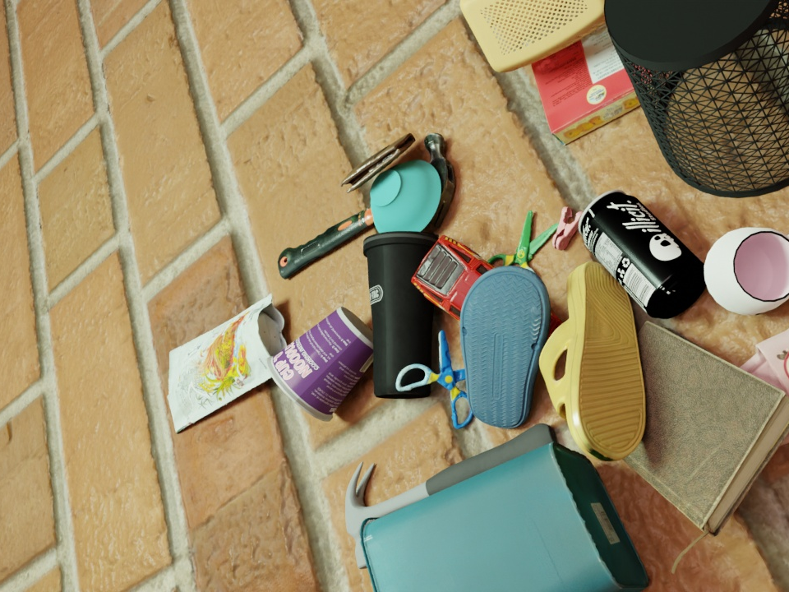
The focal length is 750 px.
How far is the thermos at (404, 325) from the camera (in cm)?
99.3
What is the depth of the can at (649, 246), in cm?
84.5
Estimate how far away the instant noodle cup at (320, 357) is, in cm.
103.9
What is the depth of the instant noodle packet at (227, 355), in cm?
118.8
